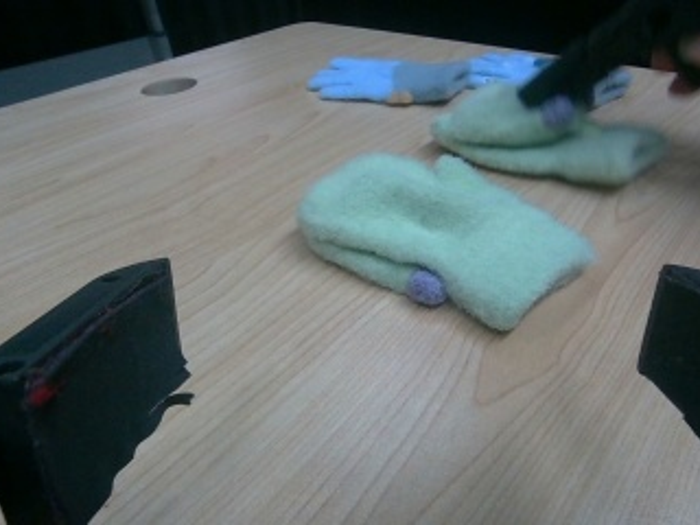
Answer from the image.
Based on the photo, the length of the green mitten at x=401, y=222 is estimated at 10.3 centimetres.
